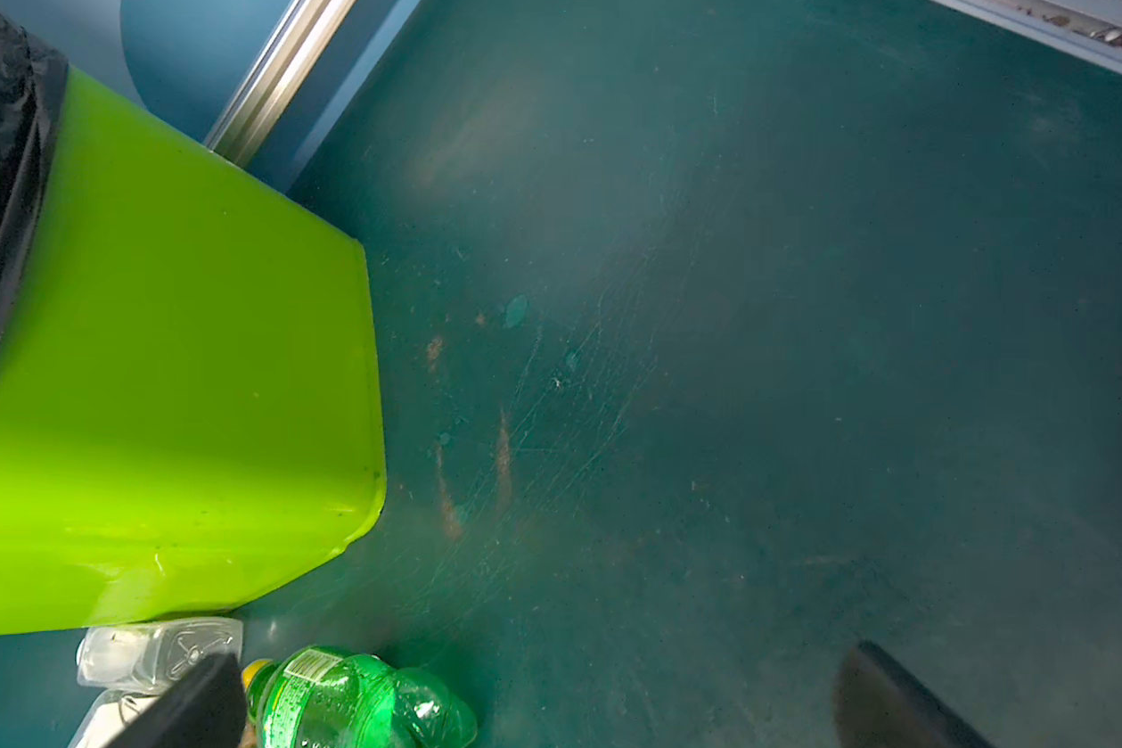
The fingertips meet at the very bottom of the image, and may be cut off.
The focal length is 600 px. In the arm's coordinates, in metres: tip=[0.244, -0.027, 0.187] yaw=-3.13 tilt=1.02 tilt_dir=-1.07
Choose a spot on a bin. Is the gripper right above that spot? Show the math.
Bin: pixel (162, 468)
Going straight down, the gripper lands at: (799, 630)
Error right in the image ~ -0.237 m
Error up in the image ~ 0.064 m
Image right, in the arm's axes = (cos(yaw), sin(yaw)) = (cos(-3.13), sin(-3.13)) = (-1.000, -0.012)
Image up, in the arm's axes = (-sin(yaw), cos(yaw)) = (0.012, -1.000)
Move = error right * image right + error up * image up = -0.237 * (-1.000, -0.012) + 0.064 * (0.012, -1.000) = (0.238, -0.061) m
New position = tip + move = (0.244, -0.027) + (0.238, -0.061) = (0.482, -0.088) m
Distance to move = sqrt(0.238**2 + (-0.061)**2) = 0.246 m
Lined up (within 0.02 m)? 0.246 >= 0.02, so no
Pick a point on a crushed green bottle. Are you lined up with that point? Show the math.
Crushed green bottle: pixel (364, 728)
Going straight down, the gripper lands at: (799, 630)
Error right in the image ~ -0.183 m
Error up in the image ~ -0.041 m
Image right, in the arm's axes = (cos(yaw), sin(yaw)) = (cos(-3.13), sin(-3.13)) = (-1.000, -0.012)
Image up, in the arm's axes = (-sin(yaw), cos(yaw)) = (0.012, -1.000)
Move = error right * image right + error up * image up = -0.183 * (-1.000, -0.012) + (-0.041) * (0.012, -1.000) = (0.183, 0.043) m
New position = tip + move = (0.244, -0.027) + (0.183, 0.043) = (0.427, 0.016) m
Distance to move = sqrt(0.183**2 + 0.043**2) = 0.188 m
Lined up (within 0.02 m)? 0.188 >= 0.02, so no
